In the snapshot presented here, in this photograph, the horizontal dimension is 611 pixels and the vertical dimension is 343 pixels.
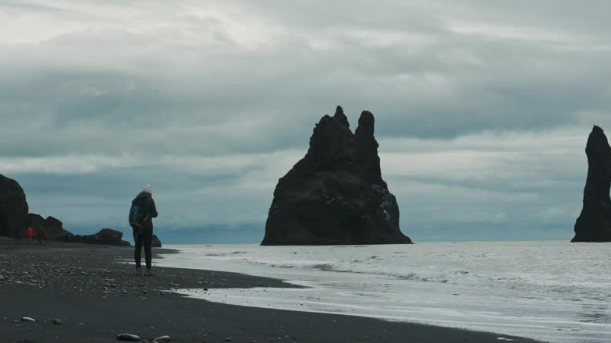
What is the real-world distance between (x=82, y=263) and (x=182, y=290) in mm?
11328

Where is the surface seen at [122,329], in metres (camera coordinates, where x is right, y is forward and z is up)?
(-1.89, 8.58, -1.64)

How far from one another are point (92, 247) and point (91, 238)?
22063 mm

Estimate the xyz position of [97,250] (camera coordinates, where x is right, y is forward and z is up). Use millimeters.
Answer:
(-12306, 49436, -4719)

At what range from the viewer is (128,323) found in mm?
9228

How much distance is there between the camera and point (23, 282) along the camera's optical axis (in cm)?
1471

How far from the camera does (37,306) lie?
34.4ft

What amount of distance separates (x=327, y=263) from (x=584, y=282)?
17999 millimetres

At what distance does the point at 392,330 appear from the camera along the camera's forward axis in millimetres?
10472

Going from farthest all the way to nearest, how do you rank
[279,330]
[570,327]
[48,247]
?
[48,247]
[570,327]
[279,330]

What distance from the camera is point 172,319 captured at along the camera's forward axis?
9.93 m

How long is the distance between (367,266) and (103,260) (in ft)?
39.2

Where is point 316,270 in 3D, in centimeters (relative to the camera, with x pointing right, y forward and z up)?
(45, 3338, -406)

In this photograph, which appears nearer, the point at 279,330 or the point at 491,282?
the point at 279,330

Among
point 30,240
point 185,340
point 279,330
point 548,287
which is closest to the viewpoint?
point 185,340

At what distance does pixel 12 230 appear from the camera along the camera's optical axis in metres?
68.0

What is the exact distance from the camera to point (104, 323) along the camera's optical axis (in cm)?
910

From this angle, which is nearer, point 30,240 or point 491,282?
point 491,282

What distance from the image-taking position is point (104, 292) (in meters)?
13.7

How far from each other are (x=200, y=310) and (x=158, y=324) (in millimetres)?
2275

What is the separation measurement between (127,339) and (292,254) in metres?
63.1

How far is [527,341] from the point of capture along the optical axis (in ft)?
32.2

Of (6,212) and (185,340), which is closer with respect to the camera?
(185,340)
